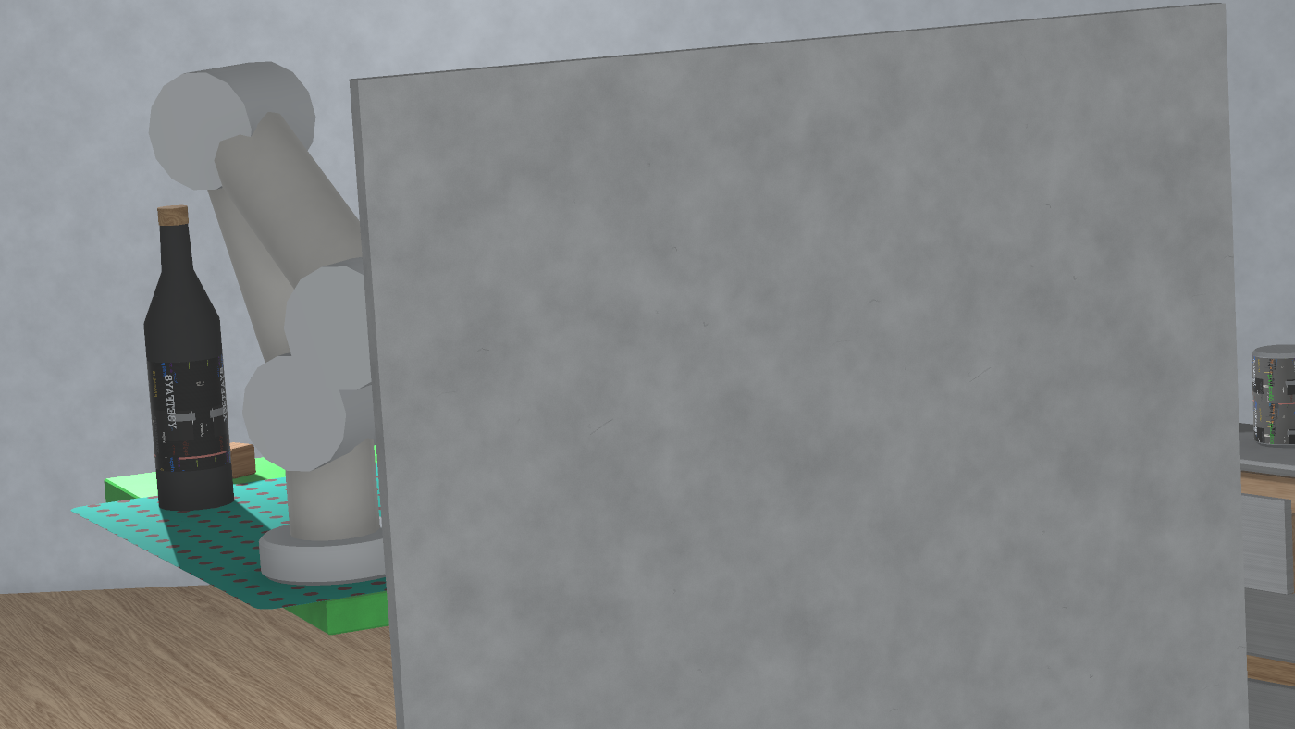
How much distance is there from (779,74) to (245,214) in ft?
1.603

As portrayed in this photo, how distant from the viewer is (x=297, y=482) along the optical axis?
9.770 feet

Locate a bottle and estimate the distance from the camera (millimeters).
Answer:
[186, 379], 3314 millimeters

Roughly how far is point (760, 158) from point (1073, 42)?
315 mm

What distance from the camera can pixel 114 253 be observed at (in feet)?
19.756

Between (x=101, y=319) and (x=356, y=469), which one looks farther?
(x=101, y=319)

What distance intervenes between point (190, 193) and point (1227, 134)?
331.5 centimetres

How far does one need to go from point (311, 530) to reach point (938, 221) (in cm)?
62.4

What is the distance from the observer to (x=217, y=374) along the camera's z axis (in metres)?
3.334

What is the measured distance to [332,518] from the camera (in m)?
2.972

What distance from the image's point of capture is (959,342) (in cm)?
287.5

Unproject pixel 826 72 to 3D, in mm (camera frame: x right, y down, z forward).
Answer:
(150, -244, 2792)

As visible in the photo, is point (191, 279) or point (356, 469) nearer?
point (356, 469)

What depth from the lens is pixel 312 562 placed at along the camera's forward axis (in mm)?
2950

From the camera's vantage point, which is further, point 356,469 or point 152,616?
point 152,616

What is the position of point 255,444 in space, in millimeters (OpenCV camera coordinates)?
(-348, 71, 2966)

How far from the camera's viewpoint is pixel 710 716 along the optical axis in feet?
9.246

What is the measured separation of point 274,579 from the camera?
117.24 inches
